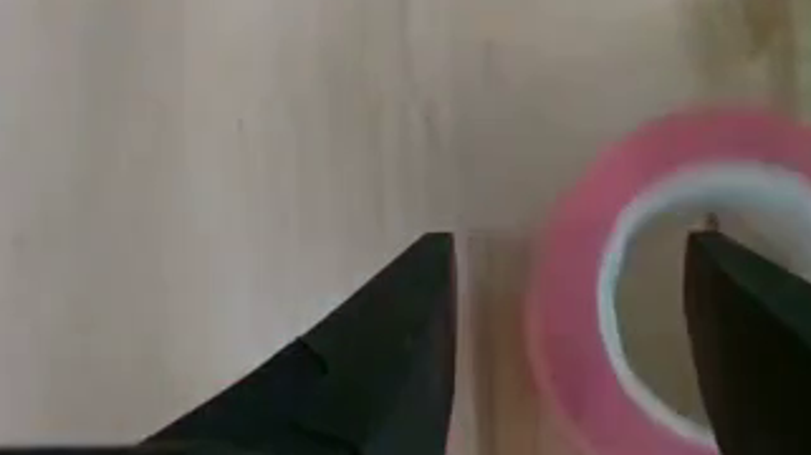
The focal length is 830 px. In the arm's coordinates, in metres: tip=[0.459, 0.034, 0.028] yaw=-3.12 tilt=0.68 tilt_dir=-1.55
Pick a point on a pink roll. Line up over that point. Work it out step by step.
Pink roll: at (574, 307)
Where the gripper would land: (582, 294)
Gap right in the picture ≈ -0.001 m
Gap up in the picture ≈ -0.001 m
Picture right, in the arm's axes = (cos(yaw), sin(yaw)) = (cos(-3.12), sin(-3.12)) = (-1.000, -0.022)
Picture up, in the arm's axes = (-sin(yaw), cos(yaw)) = (0.022, -1.000)
Move = gap right * picture right + gap up * picture up = -0.001 * (-1.000, -0.022) + (-0.001) * (0.022, -1.000) = (0.001, 0.001) m
Goal = tip + move = (0.459, 0.034) + (0.001, 0.001) = (0.460, 0.035) m
Length of the move = sqrt(0.001^2 + 0.001^2) = 0.001 m
Lined up already (within 0.02 m)? 0.001 < 0.02, so yes
